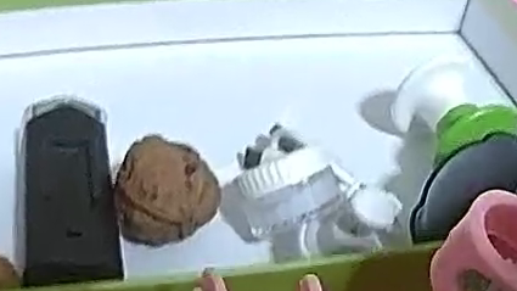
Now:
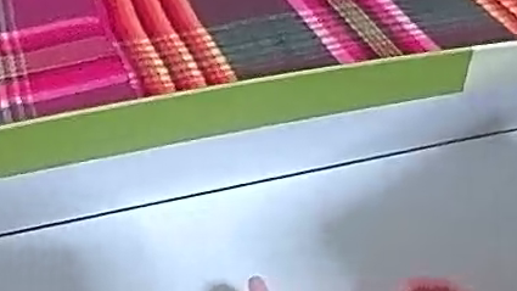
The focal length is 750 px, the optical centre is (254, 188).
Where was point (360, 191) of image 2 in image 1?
[329, 59]
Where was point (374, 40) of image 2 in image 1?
out of view
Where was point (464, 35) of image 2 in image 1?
out of view
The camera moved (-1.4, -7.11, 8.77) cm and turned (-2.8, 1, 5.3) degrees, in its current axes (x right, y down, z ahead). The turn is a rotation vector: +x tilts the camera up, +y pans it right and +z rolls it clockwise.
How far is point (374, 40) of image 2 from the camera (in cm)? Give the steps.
In image 1: out of view, so can't triangulate
Depth by eye: about 26.2 cm
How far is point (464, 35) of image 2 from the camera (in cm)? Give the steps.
In image 1: out of view, so can't triangulate
Depth by eye: about 26.7 cm
